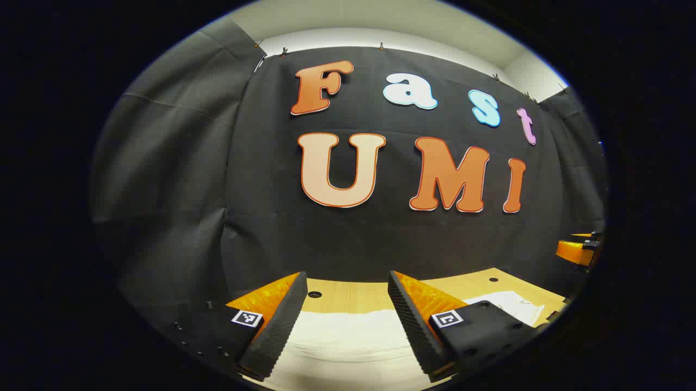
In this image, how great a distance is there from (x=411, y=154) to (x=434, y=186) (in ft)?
0.544

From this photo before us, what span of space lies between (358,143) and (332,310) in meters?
0.682

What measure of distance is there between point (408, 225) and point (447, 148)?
15.27 inches

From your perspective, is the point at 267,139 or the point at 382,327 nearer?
the point at 382,327

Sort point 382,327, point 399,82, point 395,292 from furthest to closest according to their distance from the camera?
1. point 399,82
2. point 382,327
3. point 395,292

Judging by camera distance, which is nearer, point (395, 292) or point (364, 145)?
point (395, 292)

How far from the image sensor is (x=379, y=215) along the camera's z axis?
641mm

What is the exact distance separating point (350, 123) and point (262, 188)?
45.7cm

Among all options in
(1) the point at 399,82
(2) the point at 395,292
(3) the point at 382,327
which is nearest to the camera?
(2) the point at 395,292

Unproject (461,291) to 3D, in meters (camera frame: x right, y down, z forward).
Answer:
(0.493, 0.449, 0.529)

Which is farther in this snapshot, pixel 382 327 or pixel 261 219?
pixel 261 219

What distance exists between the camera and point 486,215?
23.97 inches

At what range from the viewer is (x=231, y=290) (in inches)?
21.55

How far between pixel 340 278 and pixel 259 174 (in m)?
0.604

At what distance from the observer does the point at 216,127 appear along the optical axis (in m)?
0.500

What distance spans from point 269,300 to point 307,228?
58.5 cm

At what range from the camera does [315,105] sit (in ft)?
2.028

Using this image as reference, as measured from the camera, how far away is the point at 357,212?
646 mm

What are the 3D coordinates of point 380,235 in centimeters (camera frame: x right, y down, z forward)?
(12.8, 15.6, 64.9)

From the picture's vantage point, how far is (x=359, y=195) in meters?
0.633

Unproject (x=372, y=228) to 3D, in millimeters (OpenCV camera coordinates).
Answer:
(97, 123, 648)

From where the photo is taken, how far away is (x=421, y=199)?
61.3cm

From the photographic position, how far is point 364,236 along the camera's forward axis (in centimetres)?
65.4
